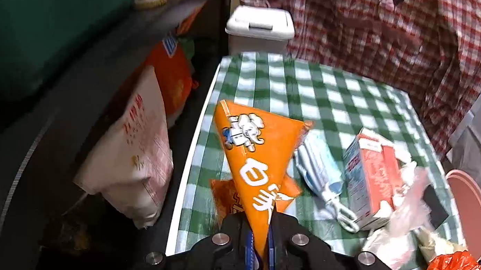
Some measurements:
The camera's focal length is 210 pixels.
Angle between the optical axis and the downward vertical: 41 degrees
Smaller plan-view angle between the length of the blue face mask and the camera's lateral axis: 75 degrees
